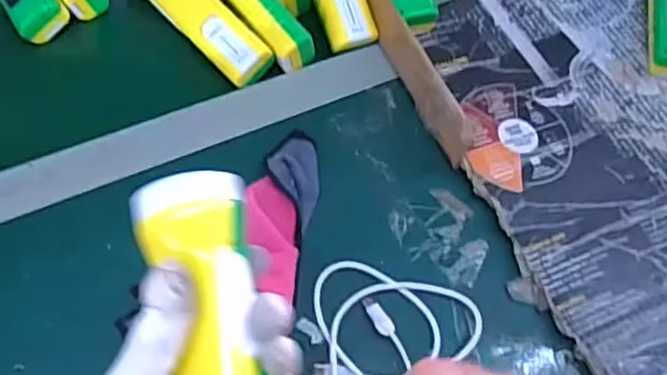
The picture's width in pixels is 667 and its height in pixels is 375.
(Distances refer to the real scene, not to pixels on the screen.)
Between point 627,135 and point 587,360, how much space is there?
197 millimetres

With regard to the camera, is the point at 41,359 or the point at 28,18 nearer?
the point at 41,359

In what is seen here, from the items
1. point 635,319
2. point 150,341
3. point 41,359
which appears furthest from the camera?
point 635,319

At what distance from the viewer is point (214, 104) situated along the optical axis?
0.546m

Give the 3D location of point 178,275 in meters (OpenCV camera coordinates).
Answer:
(-0.069, 0.039, 0.303)

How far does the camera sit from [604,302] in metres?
0.488

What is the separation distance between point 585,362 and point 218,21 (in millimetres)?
378

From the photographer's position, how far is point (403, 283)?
1.610 feet

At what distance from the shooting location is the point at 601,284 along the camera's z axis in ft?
1.623

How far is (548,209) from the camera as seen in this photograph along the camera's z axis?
0.521 meters

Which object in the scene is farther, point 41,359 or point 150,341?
point 41,359

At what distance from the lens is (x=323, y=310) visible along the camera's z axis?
0.475 m

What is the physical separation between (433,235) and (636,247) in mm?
150

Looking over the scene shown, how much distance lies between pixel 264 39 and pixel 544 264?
0.280 m

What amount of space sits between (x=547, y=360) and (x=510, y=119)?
191 mm

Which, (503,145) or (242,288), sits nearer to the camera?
(242,288)

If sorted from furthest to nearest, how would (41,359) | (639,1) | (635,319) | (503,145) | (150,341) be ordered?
(639,1)
(503,145)
(635,319)
(41,359)
(150,341)

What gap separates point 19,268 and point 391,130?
29.5 centimetres

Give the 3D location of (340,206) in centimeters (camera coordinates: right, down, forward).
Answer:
(0.5, 1.3, 51.3)

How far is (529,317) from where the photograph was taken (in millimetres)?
489

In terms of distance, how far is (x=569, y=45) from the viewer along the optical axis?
1.977 feet

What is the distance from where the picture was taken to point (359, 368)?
45.2 centimetres

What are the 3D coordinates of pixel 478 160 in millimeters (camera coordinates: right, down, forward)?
(113, -22, 531)
